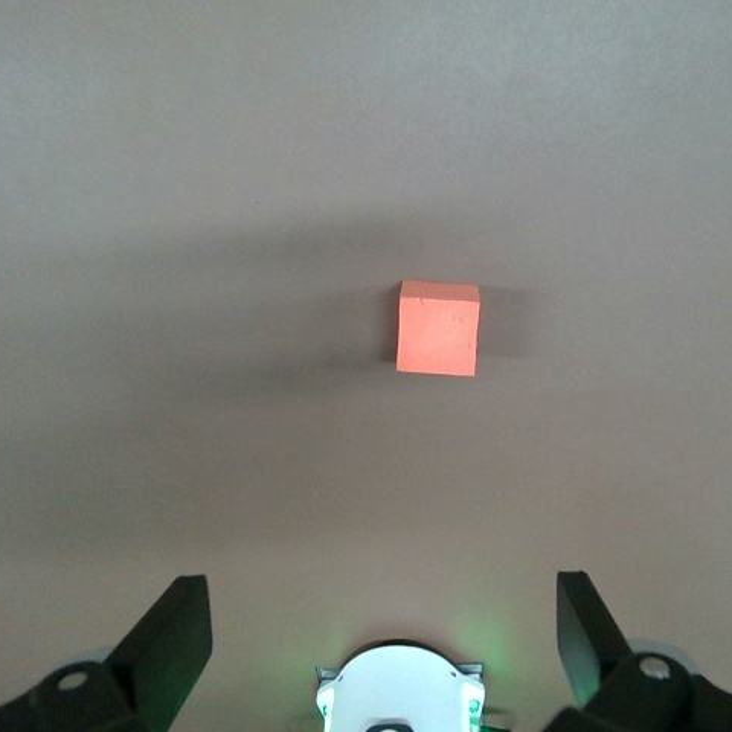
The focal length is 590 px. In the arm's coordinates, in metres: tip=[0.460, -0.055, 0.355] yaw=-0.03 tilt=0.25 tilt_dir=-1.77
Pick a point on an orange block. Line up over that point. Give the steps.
Orange block: pixel (438, 311)
Spot straight below the gripper: (422, 303)
Gap right in the picture ≈ 0.012 m
Gap up in the picture ≈ -0.006 m
Picture right, in the arm's axes = (cos(yaw), sin(yaw)) = (cos(-0.03), sin(-0.03)) = (1.000, -0.030)
Picture up, in the arm's axes = (-sin(yaw), cos(yaw)) = (0.030, 1.000)
Move = gap right · picture right + gap up · picture up = 0.012 · (1.000, -0.030) + (-0.006) · (0.030, 1.000) = (0.012, -0.006) m
Target = tip + move = (0.460, -0.055) + (0.012, -0.006) = (0.472, -0.061) m
Length of the move = √(0.012² + (-0.006)²) = 0.013 m
Already lined up (within 0.02 m)? 0.013 < 0.02, so yes
